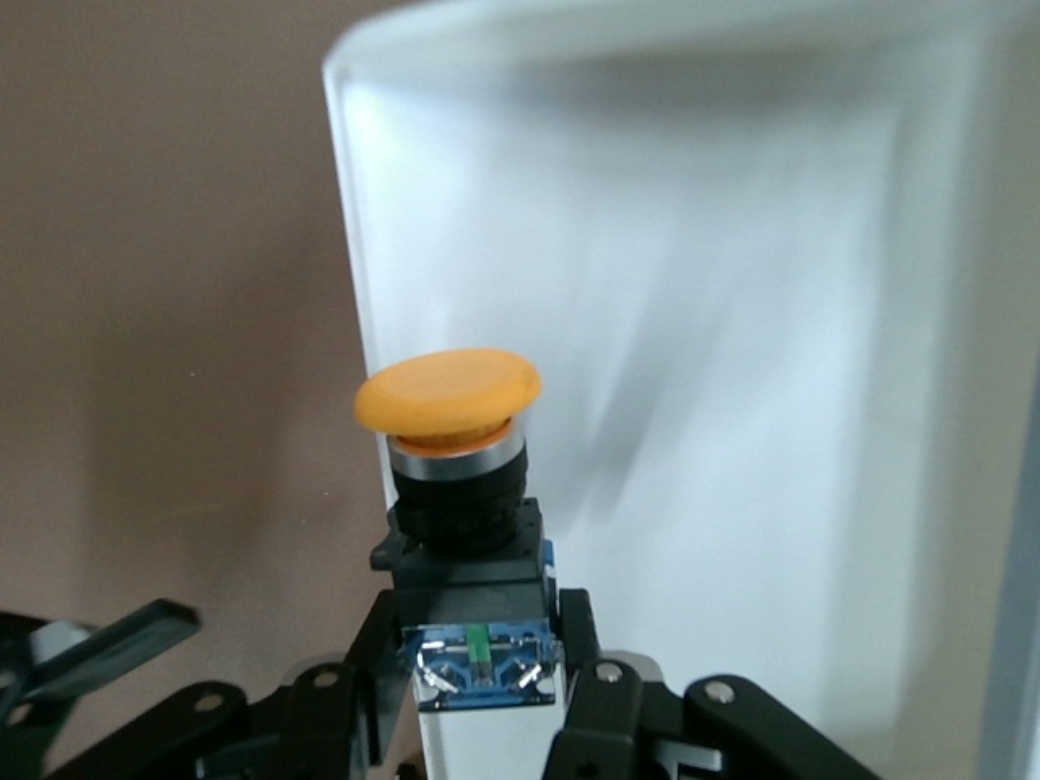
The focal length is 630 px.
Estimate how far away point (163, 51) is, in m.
0.32
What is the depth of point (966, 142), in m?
0.22
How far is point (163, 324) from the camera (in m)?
0.37
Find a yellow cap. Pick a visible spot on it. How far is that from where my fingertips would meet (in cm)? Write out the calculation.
Where the fingertips would meet: pixel (482, 621), depth ≈ 16.4 cm
Yellow cap: pixel (449, 398), depth ≈ 12.8 cm
Forward = object depth − fingertip depth = 12.8 − 16.4 = -3.6 cm
Right of the fingertips ≈ -0.4 cm
Down from the fingertips ≈ -5.8 cm
Straight-line distance = √(forward² + right² + down²) = √((-3.6)² + (-0.4)² + (-5.8)²) = 6.8 cm
